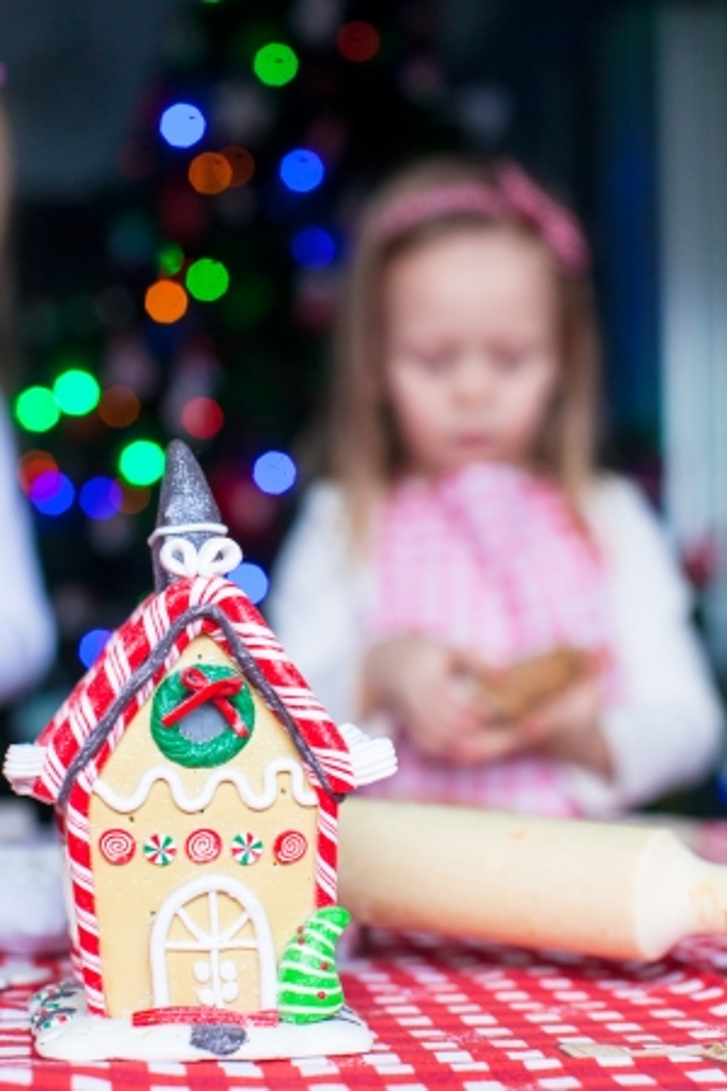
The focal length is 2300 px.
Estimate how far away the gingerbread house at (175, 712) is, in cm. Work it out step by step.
Opposite edges: (175, 440), (175, 1062)
Real size ≈ 17.9 cm
Size in pixels = 1062 - 440 = 622 px
Depth = focal length * real size / size in pixels = 2300 * 17.9 / 622 = 66.2 cm
